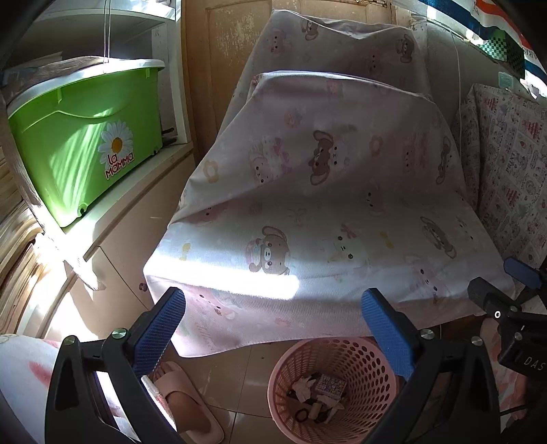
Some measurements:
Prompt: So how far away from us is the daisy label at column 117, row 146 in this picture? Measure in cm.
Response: 34.1 cm

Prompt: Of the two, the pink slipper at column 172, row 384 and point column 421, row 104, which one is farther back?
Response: the pink slipper at column 172, row 384

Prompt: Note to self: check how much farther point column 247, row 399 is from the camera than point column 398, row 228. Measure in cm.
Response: 13.3 cm

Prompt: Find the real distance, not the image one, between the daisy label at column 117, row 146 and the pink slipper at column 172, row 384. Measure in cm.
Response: 57.7 cm

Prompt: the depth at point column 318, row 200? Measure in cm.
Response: 33.3 cm

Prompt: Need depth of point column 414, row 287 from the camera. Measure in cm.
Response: 19.4 cm

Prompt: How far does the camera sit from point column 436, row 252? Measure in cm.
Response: 23.2 cm

